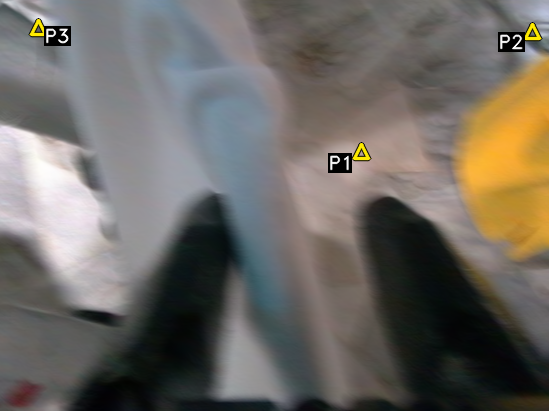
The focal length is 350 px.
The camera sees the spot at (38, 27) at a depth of 306 mm.
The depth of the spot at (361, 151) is 961 mm.
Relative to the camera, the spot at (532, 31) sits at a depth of 1256 mm.
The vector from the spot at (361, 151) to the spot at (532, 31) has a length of 896 mm.
